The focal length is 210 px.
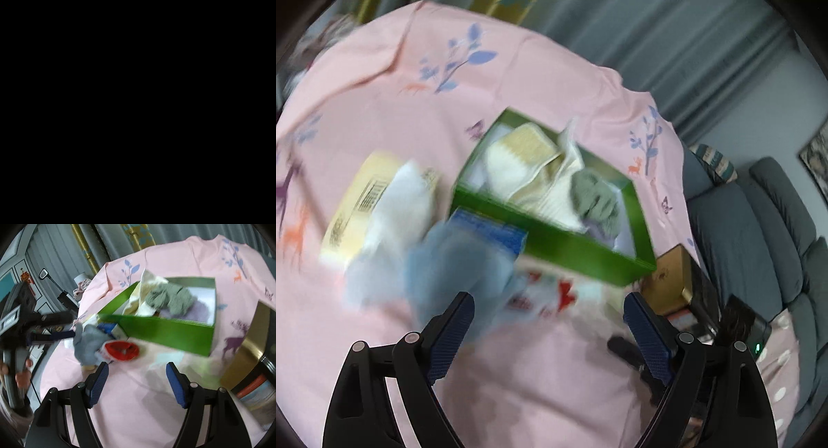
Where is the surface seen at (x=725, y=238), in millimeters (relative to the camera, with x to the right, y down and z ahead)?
(732, 14, 662)

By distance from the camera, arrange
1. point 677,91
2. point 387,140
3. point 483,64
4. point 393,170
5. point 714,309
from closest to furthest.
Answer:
point 393,170 → point 387,140 → point 714,309 → point 483,64 → point 677,91

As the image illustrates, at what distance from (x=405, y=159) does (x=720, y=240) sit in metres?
1.010

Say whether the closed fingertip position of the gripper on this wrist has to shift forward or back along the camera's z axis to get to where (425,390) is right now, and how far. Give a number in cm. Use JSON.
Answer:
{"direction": "back", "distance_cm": 8.8}

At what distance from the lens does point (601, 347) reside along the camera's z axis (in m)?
0.236

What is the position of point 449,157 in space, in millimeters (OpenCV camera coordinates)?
(-140, -108, 260)

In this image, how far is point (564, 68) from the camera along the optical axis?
0.401m

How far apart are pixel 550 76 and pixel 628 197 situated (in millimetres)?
338

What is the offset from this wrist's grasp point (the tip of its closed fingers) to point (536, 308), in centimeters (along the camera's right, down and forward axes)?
(-1.1, 2.7, 3.9)

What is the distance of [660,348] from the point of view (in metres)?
0.065

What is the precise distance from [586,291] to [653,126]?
1.858 ft

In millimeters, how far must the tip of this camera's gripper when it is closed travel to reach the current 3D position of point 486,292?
42

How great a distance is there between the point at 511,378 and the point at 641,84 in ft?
3.935

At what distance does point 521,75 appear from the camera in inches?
14.82

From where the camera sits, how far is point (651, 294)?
11.84 inches

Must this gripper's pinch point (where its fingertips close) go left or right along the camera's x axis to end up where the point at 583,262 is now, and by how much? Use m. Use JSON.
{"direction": "right", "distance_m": 0.039}

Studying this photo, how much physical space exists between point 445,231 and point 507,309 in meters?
0.080

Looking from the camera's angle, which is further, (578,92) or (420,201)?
(578,92)

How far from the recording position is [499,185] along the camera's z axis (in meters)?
0.241

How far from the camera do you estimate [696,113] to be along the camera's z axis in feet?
3.087

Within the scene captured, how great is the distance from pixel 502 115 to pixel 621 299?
328 mm

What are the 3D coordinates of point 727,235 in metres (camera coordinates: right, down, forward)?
(0.743, 0.002, 0.661)

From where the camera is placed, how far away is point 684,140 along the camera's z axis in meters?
1.124

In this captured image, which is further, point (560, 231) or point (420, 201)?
point (560, 231)

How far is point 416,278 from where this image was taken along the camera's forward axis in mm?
115

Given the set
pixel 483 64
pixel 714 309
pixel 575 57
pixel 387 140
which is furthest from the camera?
pixel 575 57

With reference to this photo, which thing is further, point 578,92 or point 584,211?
point 578,92
